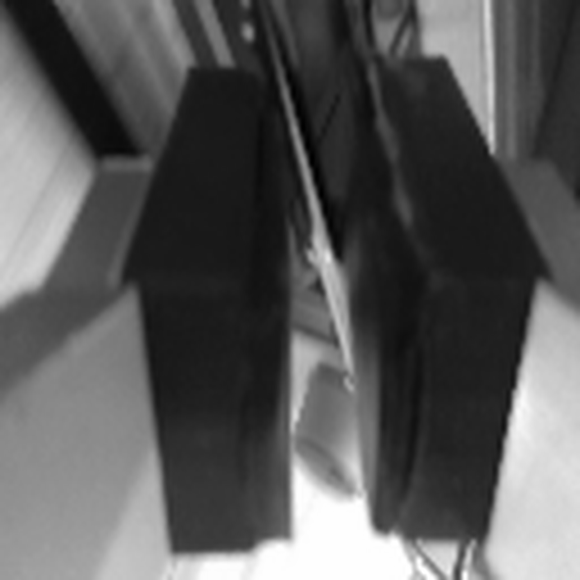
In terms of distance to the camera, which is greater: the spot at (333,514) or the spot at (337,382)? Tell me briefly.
The spot at (333,514) sits farther back.
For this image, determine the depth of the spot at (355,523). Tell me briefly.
That's 40.7 centimetres.
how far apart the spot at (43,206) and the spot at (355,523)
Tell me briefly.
Close to 32.0 centimetres.
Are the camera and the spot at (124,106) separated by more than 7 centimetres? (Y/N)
Y
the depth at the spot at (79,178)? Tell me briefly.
14.9 centimetres.
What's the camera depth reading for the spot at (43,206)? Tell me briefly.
It's roughly 14.2 centimetres from the lens.
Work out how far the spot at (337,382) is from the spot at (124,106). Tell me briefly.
It comes to 10.4 centimetres.
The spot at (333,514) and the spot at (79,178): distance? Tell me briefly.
They're about 26.8 centimetres apart.
